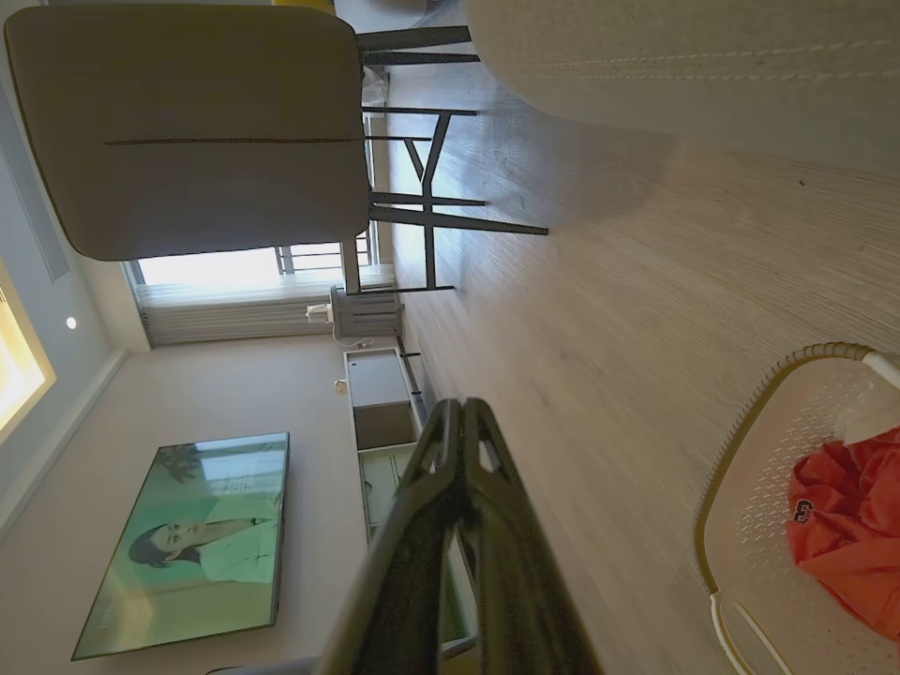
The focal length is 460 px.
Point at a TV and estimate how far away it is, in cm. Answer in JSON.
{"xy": [190, 582], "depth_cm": 208.6}
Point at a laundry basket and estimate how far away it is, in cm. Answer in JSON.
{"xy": [786, 629], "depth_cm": 41.8}
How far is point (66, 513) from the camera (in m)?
2.49
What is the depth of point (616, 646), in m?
0.97
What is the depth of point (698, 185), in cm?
62.9
